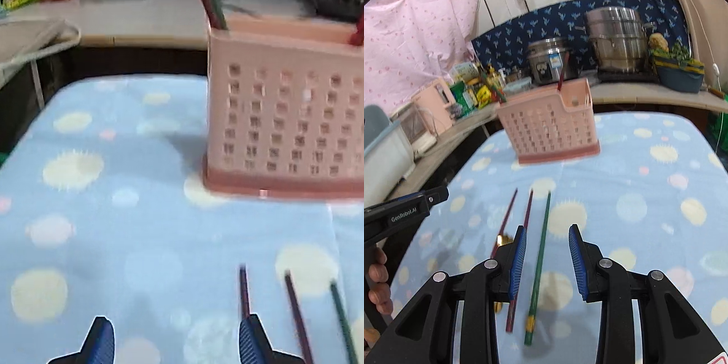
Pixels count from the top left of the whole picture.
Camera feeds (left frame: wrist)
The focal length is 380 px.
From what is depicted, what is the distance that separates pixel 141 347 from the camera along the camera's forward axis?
0.23 metres

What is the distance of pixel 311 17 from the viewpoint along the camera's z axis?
0.68 metres

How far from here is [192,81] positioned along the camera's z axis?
0.51 metres

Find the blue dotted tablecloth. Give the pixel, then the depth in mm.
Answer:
(113,220), 311 mm

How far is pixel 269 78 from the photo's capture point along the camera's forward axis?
26.2cm

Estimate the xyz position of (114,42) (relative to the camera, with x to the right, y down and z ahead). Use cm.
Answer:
(-10.3, -22.0, 55.4)

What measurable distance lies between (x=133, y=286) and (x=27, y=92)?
460 millimetres

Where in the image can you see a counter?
(149,11)

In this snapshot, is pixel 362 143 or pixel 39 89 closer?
pixel 362 143

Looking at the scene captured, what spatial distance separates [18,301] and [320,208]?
10.33 inches

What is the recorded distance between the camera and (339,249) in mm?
286

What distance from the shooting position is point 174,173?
0.36m

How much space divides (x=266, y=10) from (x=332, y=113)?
1.626 feet

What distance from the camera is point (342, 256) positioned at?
0.28 metres

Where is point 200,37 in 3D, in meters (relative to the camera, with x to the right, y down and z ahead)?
(0.029, -0.220, 0.544)

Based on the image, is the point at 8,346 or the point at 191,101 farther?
the point at 191,101

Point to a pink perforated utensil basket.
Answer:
[306, 115]

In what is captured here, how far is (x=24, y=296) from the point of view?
253 millimetres

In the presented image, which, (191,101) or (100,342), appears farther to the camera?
(191,101)

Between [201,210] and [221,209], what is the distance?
0.057 ft
